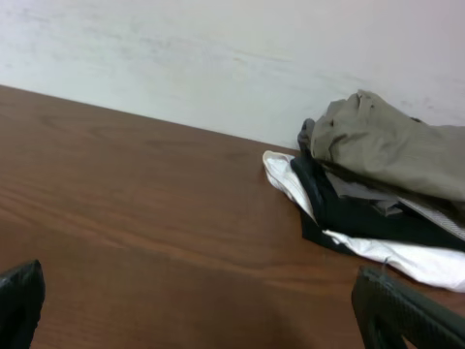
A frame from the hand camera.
[request] Horizontal alignment with the white folded garment @ (424,264) requires moving which way, left or right?
[reply] Right, as far as I can tell.
[request] Left or right of the claw is the black folded garment @ (347,218)?
[reply] For the black folded garment @ (347,218), it's right.
[request] The white folded garment @ (424,264): how far in front of the fingers, along the direction the hand points?
[reply] About 8.1 inches, forward only.
[request] I want to know how far the black folded garment @ (347,218) is from the camera.
[reply] 14.1 inches, roughly.
